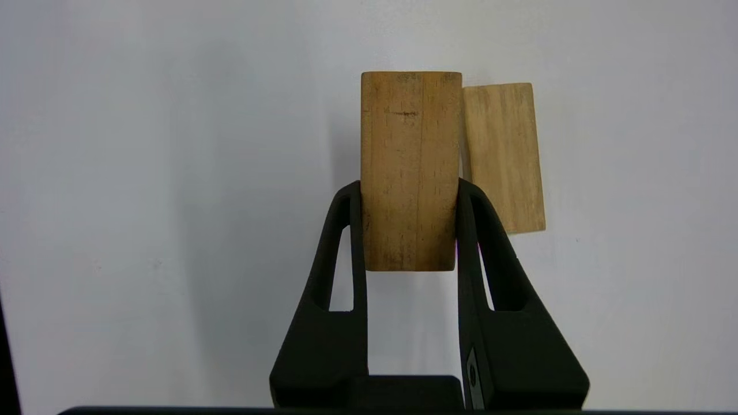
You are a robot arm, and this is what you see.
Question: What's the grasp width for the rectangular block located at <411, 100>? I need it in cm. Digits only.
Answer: 3.1

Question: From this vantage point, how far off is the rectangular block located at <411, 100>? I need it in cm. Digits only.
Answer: 11.6

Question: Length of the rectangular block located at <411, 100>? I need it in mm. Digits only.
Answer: 64

